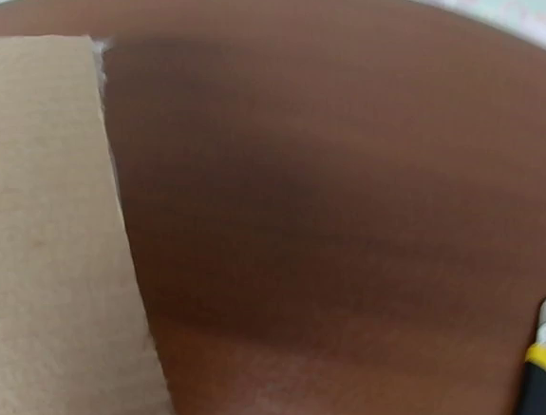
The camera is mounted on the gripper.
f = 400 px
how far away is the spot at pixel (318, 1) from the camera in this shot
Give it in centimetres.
33.9 centimetres
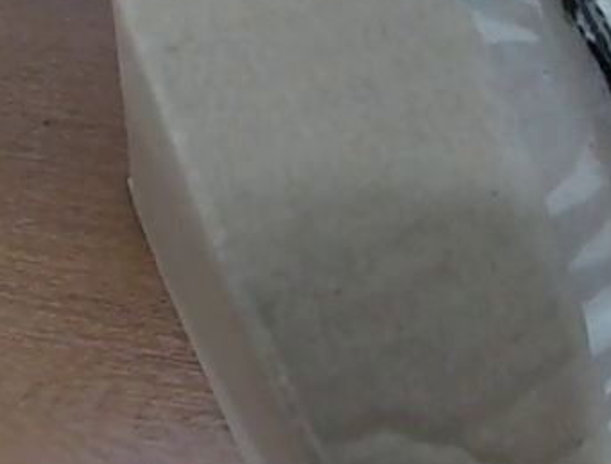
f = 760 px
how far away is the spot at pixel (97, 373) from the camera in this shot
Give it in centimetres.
23.9 centimetres
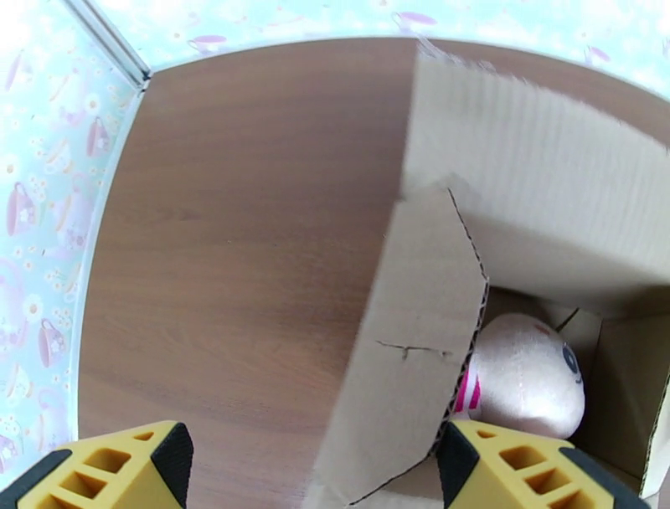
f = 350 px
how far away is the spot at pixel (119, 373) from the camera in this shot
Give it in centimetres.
34.1 centimetres
